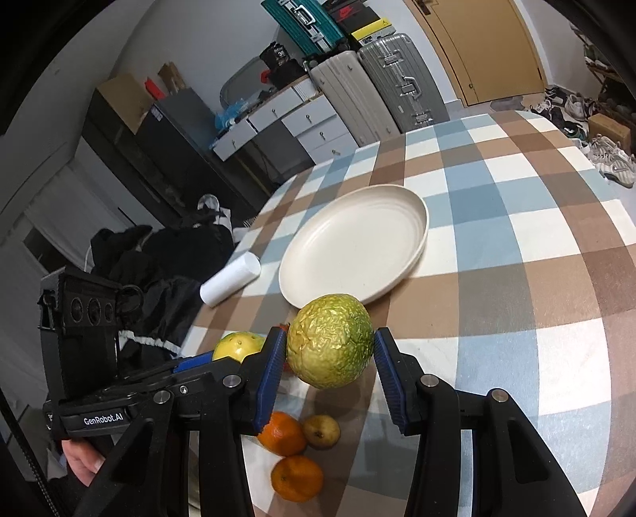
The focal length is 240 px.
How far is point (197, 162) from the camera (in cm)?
166.2
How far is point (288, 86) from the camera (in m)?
1.21
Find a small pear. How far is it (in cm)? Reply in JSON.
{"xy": [322, 432], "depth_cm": 15.6}
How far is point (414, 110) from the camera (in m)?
1.17
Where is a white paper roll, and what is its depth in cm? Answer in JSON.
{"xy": [231, 278], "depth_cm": 38.9}
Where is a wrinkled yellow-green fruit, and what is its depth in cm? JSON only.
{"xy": [330, 346], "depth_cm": 9.8}
